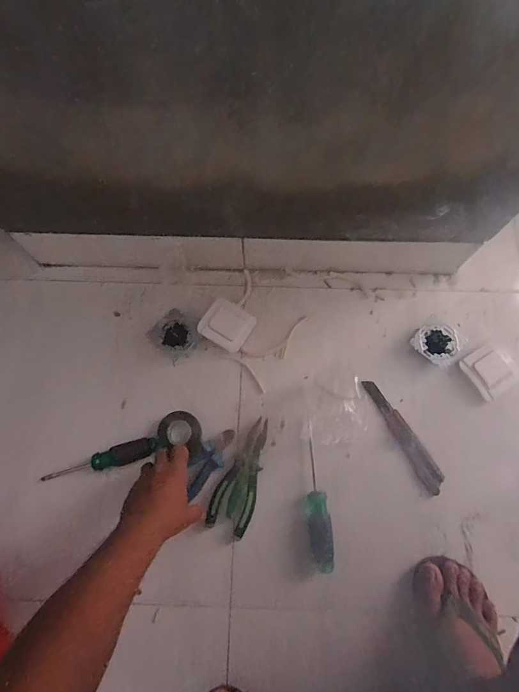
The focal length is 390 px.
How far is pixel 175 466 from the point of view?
20.70 inches

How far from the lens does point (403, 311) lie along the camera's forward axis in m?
0.68

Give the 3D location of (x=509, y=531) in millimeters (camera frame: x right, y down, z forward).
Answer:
(371, 276, 577)

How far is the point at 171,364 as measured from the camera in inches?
25.77

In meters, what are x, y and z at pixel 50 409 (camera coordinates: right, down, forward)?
(-0.348, 0.106, 0.645)

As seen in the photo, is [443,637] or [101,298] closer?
[443,637]

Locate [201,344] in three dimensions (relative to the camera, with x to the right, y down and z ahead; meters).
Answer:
(-0.100, -0.003, 0.666)

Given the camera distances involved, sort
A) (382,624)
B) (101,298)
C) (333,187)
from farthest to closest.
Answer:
(101,298), (382,624), (333,187)

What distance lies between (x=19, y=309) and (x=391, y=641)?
0.79 meters

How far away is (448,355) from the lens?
0.63m

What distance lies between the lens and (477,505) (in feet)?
1.93

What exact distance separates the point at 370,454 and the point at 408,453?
58 mm

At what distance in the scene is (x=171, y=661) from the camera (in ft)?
1.73

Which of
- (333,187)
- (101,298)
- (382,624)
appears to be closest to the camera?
(333,187)

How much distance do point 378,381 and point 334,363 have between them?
0.08 meters

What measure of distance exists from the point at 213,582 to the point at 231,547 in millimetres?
53

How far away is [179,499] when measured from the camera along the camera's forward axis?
0.50m

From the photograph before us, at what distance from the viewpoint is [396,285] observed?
693mm

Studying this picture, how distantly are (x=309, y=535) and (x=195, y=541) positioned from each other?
0.17m

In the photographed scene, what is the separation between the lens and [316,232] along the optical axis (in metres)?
0.55

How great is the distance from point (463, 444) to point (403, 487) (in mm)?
118

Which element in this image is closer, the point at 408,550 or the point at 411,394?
the point at 408,550
